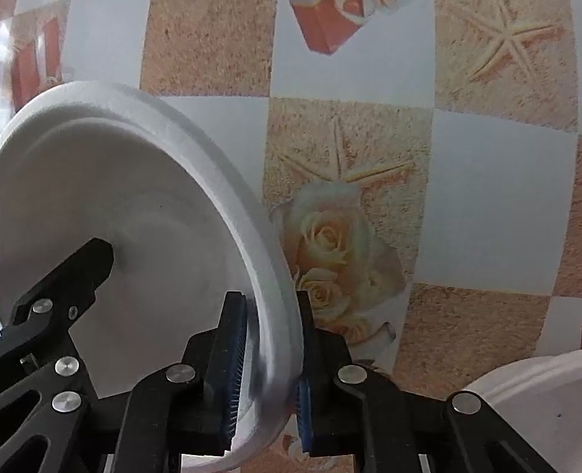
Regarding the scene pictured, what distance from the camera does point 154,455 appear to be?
0.05 metres

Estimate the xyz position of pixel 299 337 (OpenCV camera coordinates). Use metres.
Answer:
(0.002, 0.025, 0.088)

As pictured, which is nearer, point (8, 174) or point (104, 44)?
point (8, 174)

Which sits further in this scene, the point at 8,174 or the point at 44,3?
the point at 44,3

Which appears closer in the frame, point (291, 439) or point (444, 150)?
point (444, 150)

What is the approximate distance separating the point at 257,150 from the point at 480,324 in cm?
11.2

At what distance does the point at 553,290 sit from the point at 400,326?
6.7 cm

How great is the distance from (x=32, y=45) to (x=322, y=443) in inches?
9.49

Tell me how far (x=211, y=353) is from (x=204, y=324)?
56 millimetres

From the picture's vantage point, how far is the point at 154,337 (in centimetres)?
14.5

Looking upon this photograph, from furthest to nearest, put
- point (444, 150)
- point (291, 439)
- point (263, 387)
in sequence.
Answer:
point (291, 439) > point (444, 150) > point (263, 387)

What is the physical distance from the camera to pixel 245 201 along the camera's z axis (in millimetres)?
82

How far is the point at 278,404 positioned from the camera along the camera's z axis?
0.297 feet

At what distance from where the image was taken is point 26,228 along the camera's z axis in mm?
123

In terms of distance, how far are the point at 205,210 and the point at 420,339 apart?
0.10 metres

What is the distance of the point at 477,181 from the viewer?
0.401 feet

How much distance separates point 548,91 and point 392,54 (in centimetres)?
6.4

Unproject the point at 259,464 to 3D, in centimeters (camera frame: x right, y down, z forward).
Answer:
(-1.4, 12.2, 17.0)

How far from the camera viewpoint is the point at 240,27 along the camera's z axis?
0.13m

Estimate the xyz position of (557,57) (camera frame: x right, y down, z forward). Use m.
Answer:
(0.106, -0.066, 0.104)

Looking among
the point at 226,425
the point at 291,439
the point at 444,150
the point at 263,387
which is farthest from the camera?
the point at 291,439

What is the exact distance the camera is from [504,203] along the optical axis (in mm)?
121

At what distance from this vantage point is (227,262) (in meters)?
0.13
